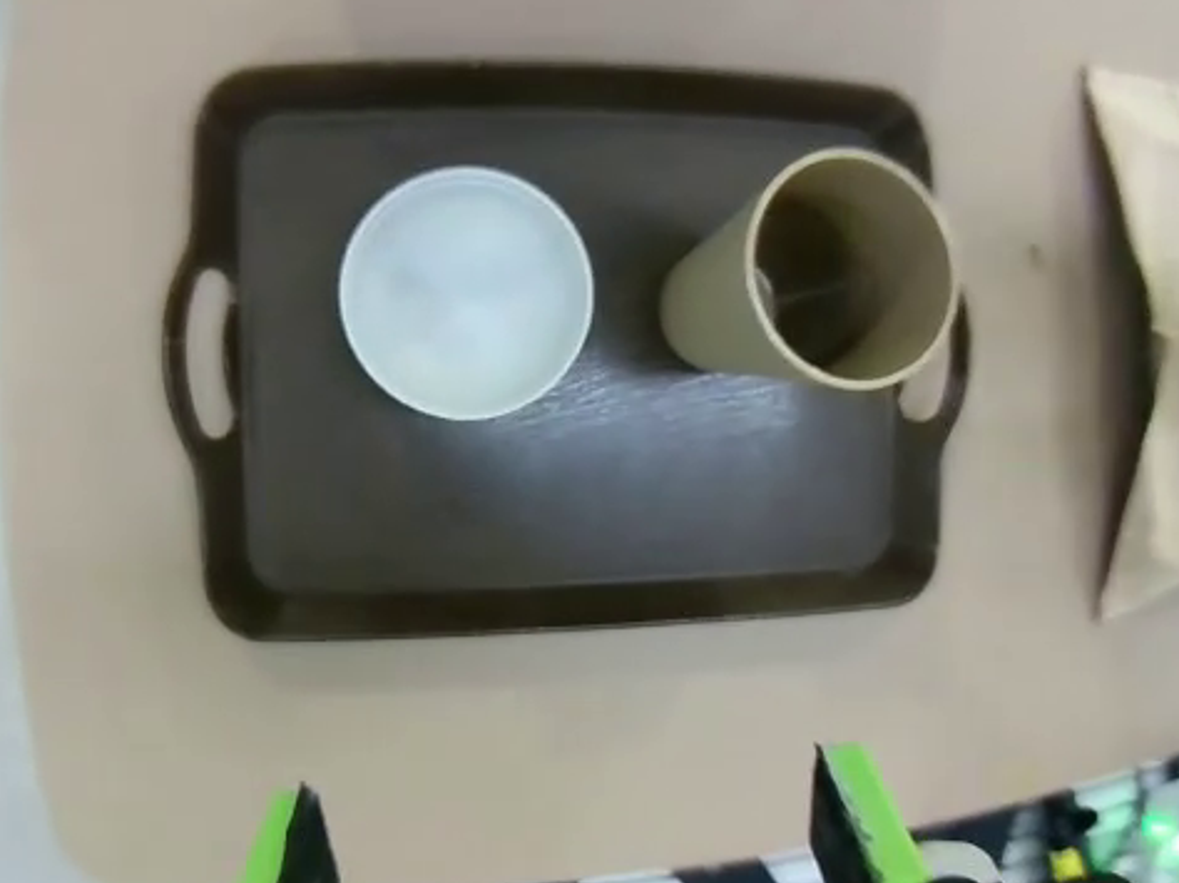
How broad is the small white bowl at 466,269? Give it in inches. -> 5.0
